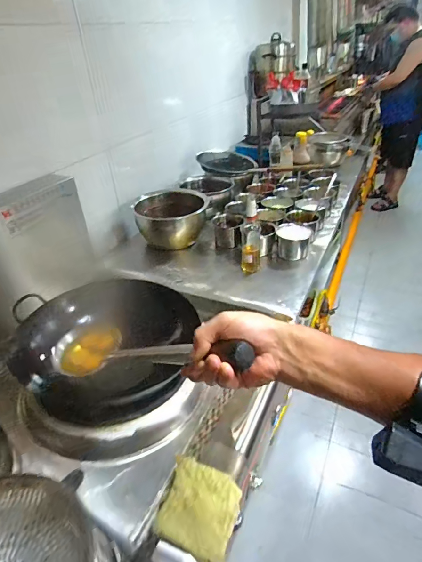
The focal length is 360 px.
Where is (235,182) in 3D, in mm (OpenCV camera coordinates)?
(112, -449, 1648)

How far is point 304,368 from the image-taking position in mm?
334

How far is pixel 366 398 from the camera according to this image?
31.9 cm

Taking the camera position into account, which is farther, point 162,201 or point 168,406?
point 162,201

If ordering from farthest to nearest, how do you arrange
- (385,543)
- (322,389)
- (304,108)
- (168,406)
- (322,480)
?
(304,108), (322,480), (385,543), (168,406), (322,389)

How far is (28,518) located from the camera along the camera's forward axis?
2.033ft

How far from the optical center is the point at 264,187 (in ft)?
5.526

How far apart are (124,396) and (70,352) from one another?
0.184m

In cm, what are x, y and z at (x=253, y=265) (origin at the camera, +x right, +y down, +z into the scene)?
(14.5, -5.4, 124.4)

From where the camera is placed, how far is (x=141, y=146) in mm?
2534

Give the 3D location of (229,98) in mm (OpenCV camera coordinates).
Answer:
(118, -1154, 2291)

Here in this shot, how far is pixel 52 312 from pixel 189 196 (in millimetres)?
754

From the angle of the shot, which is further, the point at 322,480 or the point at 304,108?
the point at 304,108

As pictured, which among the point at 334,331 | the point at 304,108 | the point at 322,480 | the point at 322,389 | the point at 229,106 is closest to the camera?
the point at 322,389

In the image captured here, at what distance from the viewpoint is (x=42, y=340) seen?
2.688ft

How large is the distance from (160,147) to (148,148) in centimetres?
9.5

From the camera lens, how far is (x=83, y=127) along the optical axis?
4.298ft

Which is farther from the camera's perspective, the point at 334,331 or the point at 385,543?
the point at 334,331

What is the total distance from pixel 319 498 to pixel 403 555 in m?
0.294

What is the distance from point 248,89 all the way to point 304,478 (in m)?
2.188

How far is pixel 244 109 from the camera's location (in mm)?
2316

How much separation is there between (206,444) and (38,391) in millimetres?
369

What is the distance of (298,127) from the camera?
5.588 ft
